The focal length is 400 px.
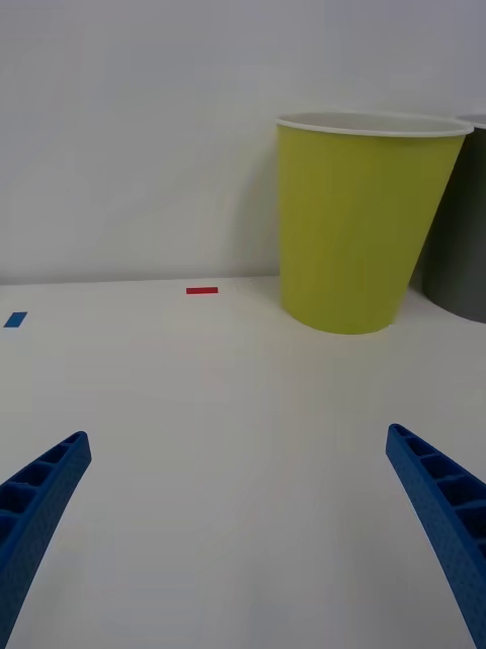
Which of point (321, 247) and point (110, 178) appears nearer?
point (321, 247)

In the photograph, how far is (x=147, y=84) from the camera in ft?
1.584

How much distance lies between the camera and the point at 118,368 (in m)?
0.428

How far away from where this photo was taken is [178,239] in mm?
588

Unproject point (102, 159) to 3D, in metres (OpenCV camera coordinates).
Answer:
(-0.183, -0.220, 0.523)

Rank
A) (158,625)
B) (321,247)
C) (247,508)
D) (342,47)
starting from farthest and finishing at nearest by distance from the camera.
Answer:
1. (342,47)
2. (321,247)
3. (247,508)
4. (158,625)

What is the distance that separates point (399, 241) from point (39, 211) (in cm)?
47.1

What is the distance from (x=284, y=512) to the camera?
285mm

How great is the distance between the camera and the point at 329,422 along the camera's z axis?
0.362 metres

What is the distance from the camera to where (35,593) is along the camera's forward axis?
0.777 feet

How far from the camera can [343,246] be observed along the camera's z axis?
424 mm

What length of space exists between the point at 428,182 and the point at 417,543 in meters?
0.315

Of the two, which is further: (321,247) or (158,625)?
(321,247)

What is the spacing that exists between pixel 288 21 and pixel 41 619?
60.0 cm

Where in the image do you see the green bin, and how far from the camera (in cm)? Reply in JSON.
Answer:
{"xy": [358, 223], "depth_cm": 40.4}

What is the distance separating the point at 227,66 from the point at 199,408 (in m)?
0.407

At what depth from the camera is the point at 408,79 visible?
0.505 meters

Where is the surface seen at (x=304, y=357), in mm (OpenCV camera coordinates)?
(71, 35, 450)
